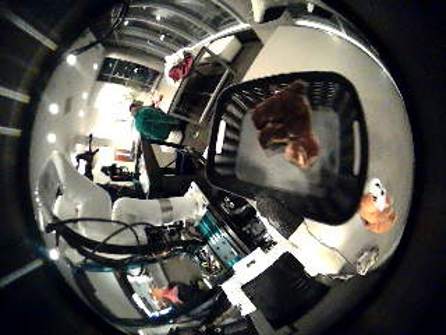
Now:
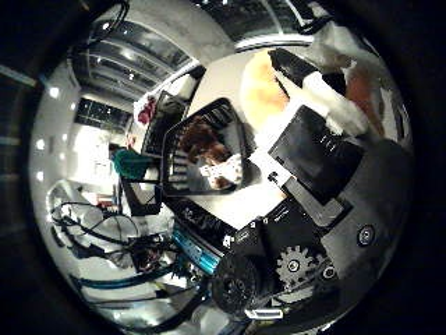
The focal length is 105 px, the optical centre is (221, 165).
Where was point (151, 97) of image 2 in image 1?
[187, 52]
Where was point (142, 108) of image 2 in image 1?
[176, 63]
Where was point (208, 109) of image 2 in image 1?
[312, 78]
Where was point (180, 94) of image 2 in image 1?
[222, 55]
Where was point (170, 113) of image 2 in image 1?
[204, 75]
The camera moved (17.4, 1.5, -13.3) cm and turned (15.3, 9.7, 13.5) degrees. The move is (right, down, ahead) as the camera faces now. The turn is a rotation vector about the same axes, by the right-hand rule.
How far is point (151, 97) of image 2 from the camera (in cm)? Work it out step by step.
In image 1: (187, 52)
Lens distortion: too large to triangulate
Depth ≈ 120.9 cm
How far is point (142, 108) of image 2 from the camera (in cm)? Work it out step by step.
In image 1: (176, 63)
Lens distortion: too large to triangulate
Depth ≈ 114.5 cm
